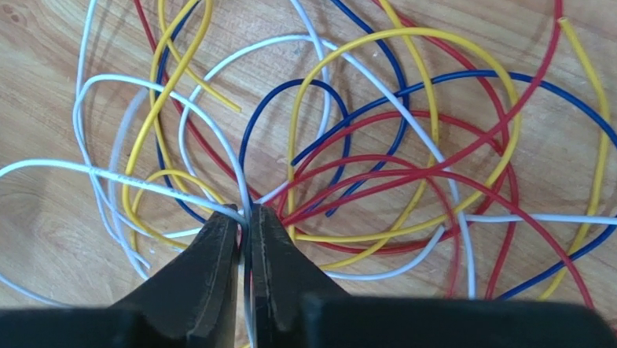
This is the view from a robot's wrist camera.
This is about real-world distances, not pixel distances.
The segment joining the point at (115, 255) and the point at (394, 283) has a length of 12.7 cm.
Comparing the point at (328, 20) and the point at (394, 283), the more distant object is the point at (394, 283).
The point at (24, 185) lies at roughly 23.1 cm from the camera.
